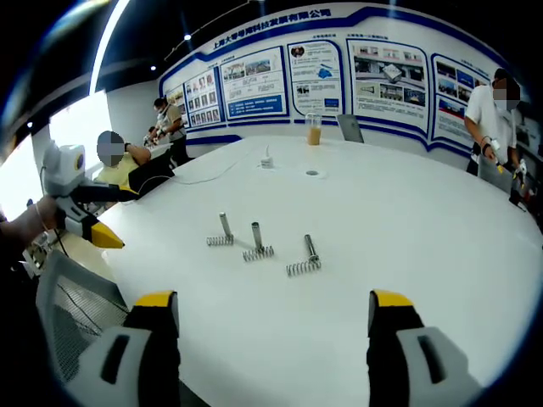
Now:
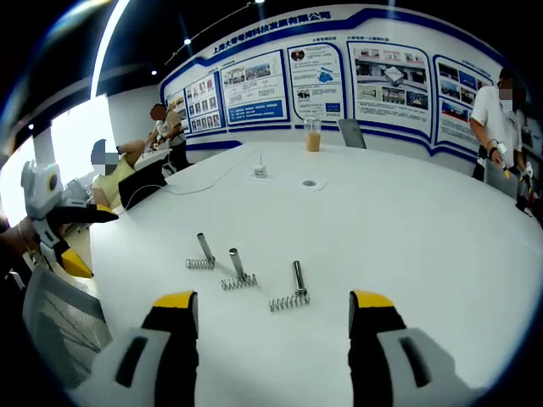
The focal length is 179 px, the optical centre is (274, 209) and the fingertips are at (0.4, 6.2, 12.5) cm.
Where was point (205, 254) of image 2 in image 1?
[225, 232]
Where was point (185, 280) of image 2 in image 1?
[207, 256]
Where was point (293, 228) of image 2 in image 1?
[301, 210]
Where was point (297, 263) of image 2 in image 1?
[308, 236]
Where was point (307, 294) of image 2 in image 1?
[319, 260]
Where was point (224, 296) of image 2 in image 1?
[245, 266]
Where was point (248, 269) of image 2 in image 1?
[265, 242]
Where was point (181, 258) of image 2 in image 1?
[202, 237]
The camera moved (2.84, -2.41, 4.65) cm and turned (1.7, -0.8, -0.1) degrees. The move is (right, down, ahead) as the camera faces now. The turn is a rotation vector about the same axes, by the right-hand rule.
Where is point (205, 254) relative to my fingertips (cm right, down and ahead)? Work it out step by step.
Match in image 1: (225, 232)
Lens distortion: too large to triangulate
Depth by eye ~ 27.9 cm
Right of the camera ~ -11.7 cm
Down from the camera ~ 7.6 cm
Offset = (right, down, depth) - fingertips = (-11.7, 7.6, 27.9) - (0.4, 6.2, 12.5) = (-12.1, 1.4, 15.4) cm
Between the fingers? no
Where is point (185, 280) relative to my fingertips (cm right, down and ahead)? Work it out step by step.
Match in image 1: (207, 256)
Lens distortion: too large to triangulate
Depth by eye ~ 25.2 cm
Right of the camera ~ -14.8 cm
Down from the camera ~ 11.7 cm
Offset = (right, down, depth) - fingertips = (-14.8, 11.7, 25.2) - (0.4, 6.2, 12.5) = (-15.2, 5.5, 12.7) cm
Between the fingers? no
